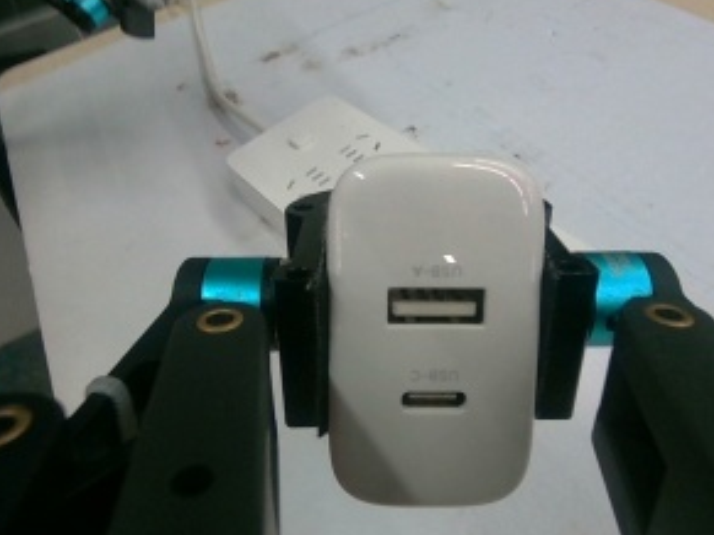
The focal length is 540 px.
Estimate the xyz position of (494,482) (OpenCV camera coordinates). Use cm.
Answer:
(2.4, 3.8, 9.4)

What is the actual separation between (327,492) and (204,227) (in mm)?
184

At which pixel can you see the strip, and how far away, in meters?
(325,153), 0.317 meters

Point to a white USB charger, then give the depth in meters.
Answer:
[430,337], 0.090 meters

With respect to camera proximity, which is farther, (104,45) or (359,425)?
(104,45)

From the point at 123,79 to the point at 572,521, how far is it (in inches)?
18.75

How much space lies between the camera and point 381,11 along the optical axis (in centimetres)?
47.8

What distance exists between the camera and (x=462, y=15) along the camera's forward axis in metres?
0.452

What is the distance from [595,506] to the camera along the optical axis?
0.202 meters

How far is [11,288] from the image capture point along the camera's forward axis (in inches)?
53.28

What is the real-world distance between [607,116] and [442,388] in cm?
31.4

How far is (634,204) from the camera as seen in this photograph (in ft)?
0.953

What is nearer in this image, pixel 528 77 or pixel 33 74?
pixel 528 77

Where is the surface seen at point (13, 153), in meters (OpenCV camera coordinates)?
(-0.273, -0.091, 0.427)

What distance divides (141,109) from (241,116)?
0.335 ft

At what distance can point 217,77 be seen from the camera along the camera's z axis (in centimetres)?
44.9

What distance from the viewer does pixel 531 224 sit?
0.284ft

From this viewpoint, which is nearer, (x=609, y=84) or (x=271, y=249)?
(x=271, y=249)

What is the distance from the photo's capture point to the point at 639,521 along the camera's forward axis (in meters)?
0.069
